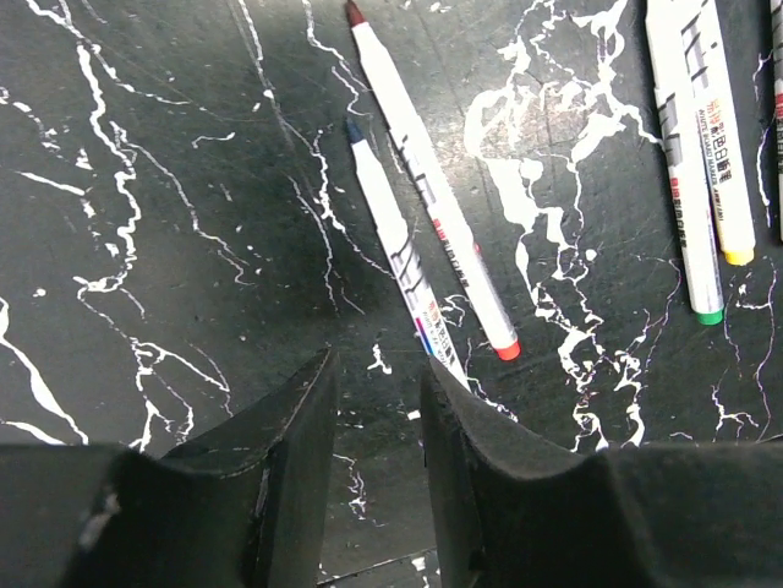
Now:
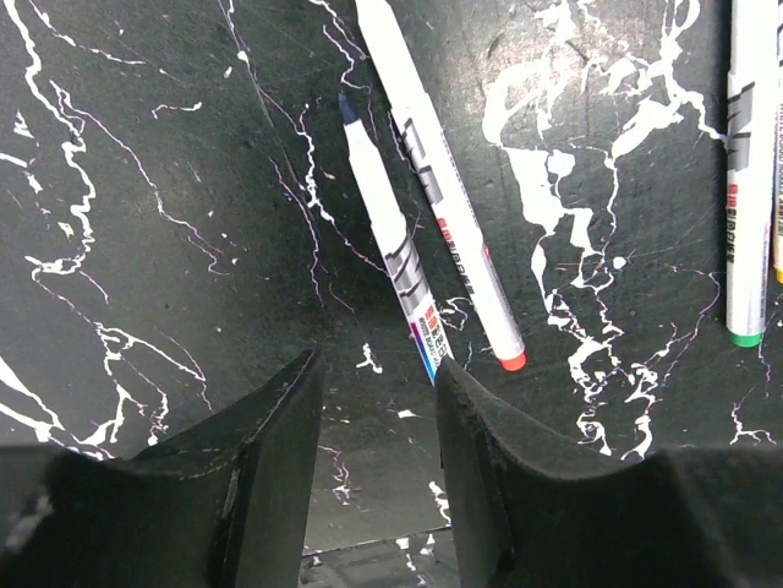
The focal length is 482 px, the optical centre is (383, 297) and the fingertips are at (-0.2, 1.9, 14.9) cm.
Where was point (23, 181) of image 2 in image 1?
[79, 208]
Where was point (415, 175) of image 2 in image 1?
[412, 185]
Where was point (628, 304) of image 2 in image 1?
[604, 293]
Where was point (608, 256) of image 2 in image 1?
[581, 249]
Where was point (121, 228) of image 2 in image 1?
[161, 246]
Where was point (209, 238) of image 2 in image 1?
[237, 251]
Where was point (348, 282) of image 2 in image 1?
[358, 285]
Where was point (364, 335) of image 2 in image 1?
[373, 336]
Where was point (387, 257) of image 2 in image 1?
[392, 257]
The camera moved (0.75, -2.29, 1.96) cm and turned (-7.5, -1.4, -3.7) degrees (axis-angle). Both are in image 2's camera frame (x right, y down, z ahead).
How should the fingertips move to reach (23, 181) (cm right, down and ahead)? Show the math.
In image 1: (79, 208)
Lens distortion: small
Corrected for the turn = (79, 208) rotated by (7.5, 1.4, 3.7) degrees = (93, 123)
Shift in x = 93 - 23 = 70 px
Pixels from centre = 93 - 383 = -290 px
Depth = (focal length * move right - pixels from centre * move ahead) / shift = (482 * 0.75 - (-290) * 1.96) / 70 = (361.5 - (-568.4)) / 70 = 929.9 / 70 = 13.3 cm
Right of the camera ~ -10.1 cm
Down from the camera ~ -3.2 cm
Offset = (right, down, depth) - fingertips = (-10.1, -3.2, 13.3) - (-0.2, 1.9, 14.9) = (-9.9, -5.1, -1.6) cm
Between the fingers? no
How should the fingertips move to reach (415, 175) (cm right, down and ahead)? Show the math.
In image 1: (412, 185)
Lens distortion: small
Corrected for the turn = (412, 185) rotated by (7.5, 1.4, 3.7) degrees = (435, 118)
Shift in y = 118 - 175 = -57 px
Pixels from centre = 118 - 297 = -179 px
Depth = (focal length * move down - pixels from centre * move ahead) / shift = (482 * (-2.29) - (-179) * 1.96) / (-57) = (-1103.78 - (-350.84)) / (-57) = -752.94 / (-57) = 13.2 cm
Right of the camera = (x - centre x) * depth / focal length = (415 - 383) * 13.2 / 482 = 0.9 cm
Down from the camera = (y - centre y) * depth / focal length = (175 - 297) * 13.2 / 482 = -3.3 cm
Offset = (right, down, depth) - fingertips = (0.9, -3.3, 13.2) - (-0.2, 1.9, 14.9) = (1.1, -5.2, -1.7) cm
Between the fingers? no
